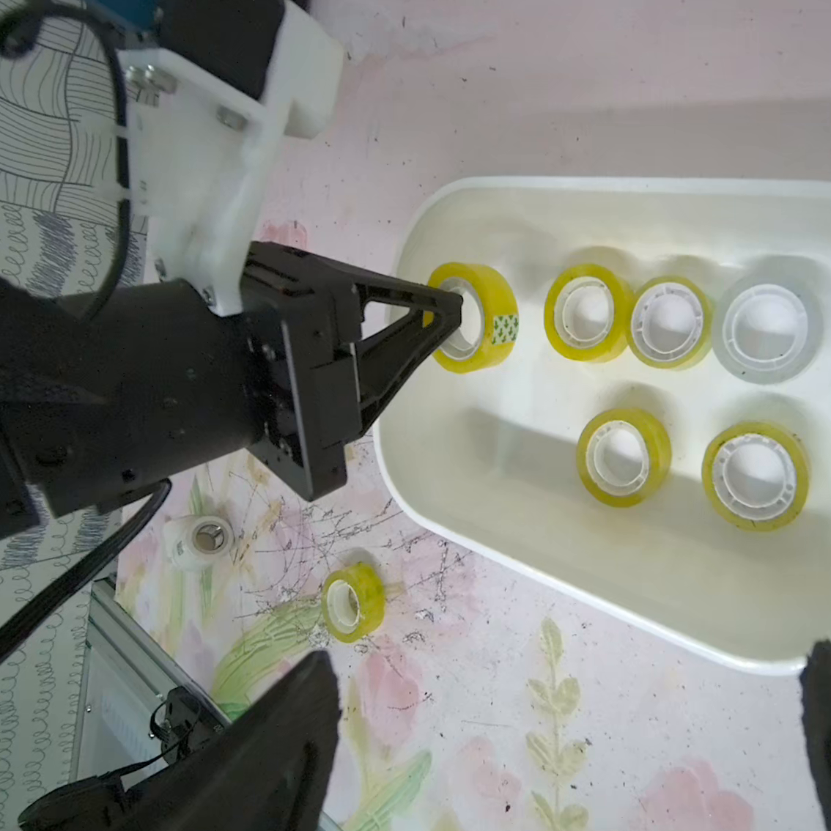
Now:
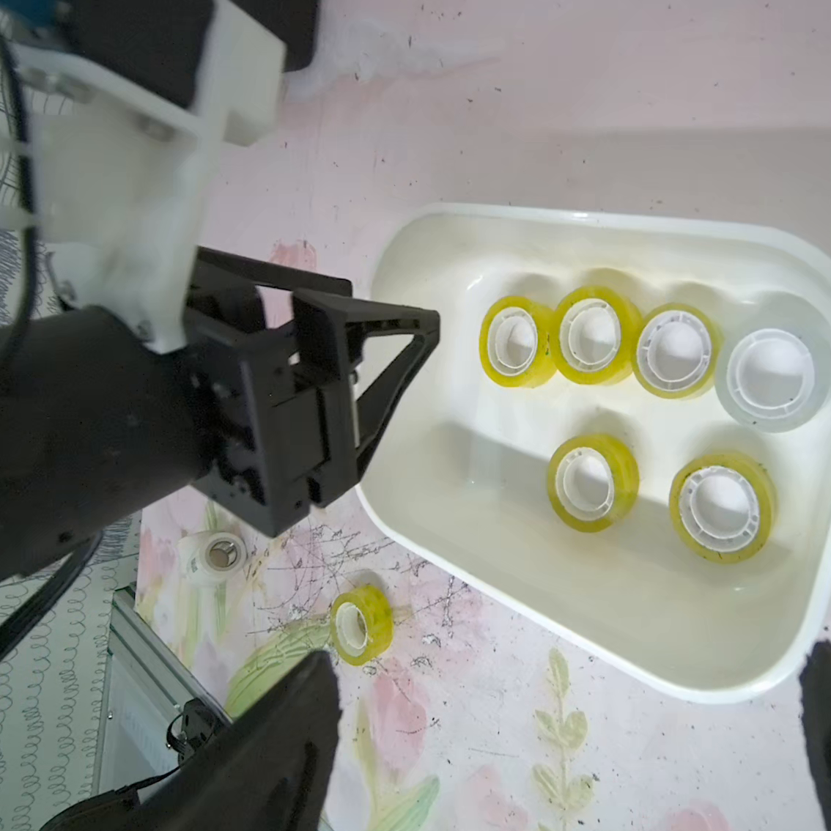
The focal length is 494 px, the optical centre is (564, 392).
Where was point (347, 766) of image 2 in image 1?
[342, 753]
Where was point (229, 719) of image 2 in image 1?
[217, 707]
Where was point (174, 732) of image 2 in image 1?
[158, 721]
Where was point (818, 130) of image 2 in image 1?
[805, 106]
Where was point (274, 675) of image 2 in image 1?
[264, 661]
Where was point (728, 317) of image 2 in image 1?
[723, 285]
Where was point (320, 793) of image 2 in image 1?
on the gripper
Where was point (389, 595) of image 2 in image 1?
[381, 572]
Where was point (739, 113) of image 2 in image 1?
[729, 91]
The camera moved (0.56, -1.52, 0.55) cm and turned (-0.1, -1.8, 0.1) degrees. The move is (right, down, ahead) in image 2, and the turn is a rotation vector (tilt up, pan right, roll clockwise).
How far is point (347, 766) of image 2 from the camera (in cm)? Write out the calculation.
Same point in image 1: (342, 753)
Lens distortion: small, but non-square pixels can throw off triangulation
Depth ≈ 38.5 cm
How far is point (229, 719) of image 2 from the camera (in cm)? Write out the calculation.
Same point in image 1: (217, 707)
Lens distortion: small, but non-square pixels can throw off triangulation
Depth ≈ 47.1 cm
